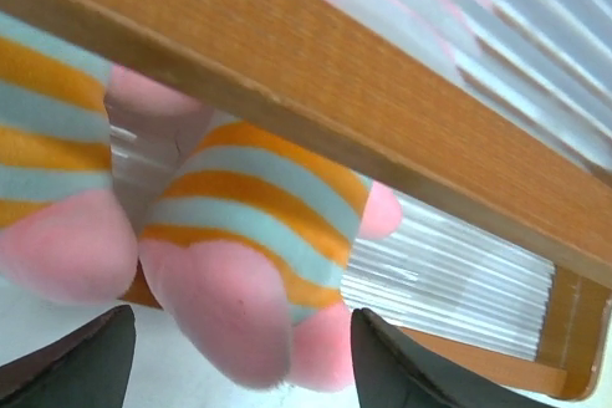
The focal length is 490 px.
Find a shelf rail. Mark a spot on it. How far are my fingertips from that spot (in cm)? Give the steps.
Where the fingertips would meet: at (244, 316), depth ≈ 14.9 cm
Shelf rail: at (388, 93), depth ≈ 7.6 cm
Forward = object depth - fingertip depth = 7.6 - 14.9 = -7.3 cm
Right of the fingertips ≈ 2.5 cm
Down from the fingertips ≈ -4.3 cm
Straight-line distance = √(forward² + right² + down²) = √((-7.3)² + 2.5² + (-4.3)²) = 8.8 cm
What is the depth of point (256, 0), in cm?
6.4
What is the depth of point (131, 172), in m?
0.213
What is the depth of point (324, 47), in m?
0.069
